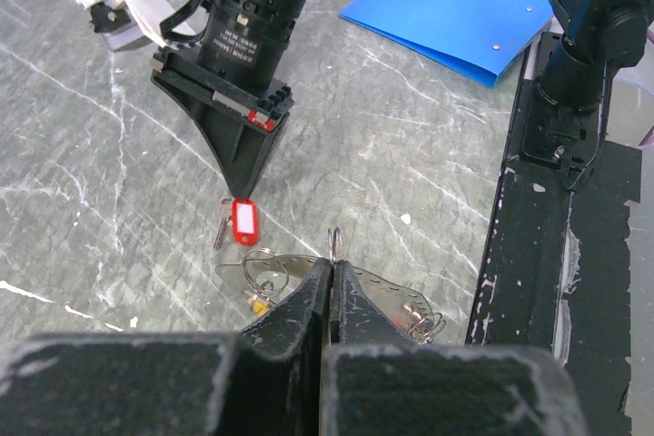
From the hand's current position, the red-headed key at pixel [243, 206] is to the left.
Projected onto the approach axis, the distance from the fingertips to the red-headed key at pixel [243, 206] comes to 6.0 in.
